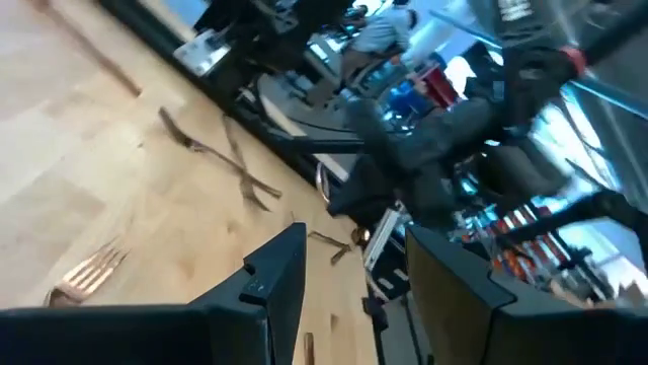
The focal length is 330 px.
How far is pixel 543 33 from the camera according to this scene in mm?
317

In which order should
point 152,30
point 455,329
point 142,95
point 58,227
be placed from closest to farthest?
point 455,329 < point 58,227 < point 142,95 < point 152,30

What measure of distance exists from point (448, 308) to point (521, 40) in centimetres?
34.6

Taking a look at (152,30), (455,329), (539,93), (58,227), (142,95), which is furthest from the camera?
(152,30)

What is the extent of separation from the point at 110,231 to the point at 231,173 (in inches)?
7.42

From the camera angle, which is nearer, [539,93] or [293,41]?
[539,93]

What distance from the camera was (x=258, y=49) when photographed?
47.7 cm

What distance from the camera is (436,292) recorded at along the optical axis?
80 mm

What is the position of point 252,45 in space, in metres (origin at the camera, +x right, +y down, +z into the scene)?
(-0.108, -0.205, 0.477)

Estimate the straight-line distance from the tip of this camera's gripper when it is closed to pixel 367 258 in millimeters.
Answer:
490

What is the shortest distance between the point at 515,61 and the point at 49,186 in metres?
0.42

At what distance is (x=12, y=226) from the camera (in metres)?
0.22

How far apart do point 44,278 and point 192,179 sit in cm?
17.9

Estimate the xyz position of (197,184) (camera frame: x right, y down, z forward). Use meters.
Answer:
(-0.149, -0.002, 0.379)

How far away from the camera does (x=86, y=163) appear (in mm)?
286

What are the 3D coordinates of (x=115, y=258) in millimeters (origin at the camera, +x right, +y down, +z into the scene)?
(-167, 57, 257)

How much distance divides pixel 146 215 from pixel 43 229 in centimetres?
7.9

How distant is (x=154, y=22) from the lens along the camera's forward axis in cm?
48.9

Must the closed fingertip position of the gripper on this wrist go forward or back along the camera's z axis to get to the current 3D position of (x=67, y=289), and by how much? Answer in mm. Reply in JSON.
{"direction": "forward", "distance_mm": 109}

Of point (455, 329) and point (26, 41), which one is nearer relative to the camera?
point (455, 329)

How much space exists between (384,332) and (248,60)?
1.505 feet

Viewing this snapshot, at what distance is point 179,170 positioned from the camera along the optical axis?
0.37m

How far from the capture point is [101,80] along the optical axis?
1.180ft

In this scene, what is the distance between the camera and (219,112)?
1.666 ft

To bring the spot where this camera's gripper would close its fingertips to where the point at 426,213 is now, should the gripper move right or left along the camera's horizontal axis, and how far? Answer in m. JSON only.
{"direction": "right", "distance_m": 0.093}

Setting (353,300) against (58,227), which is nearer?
(58,227)

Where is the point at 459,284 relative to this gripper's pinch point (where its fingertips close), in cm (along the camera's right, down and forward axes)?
(1.8, 0.2, -4.0)
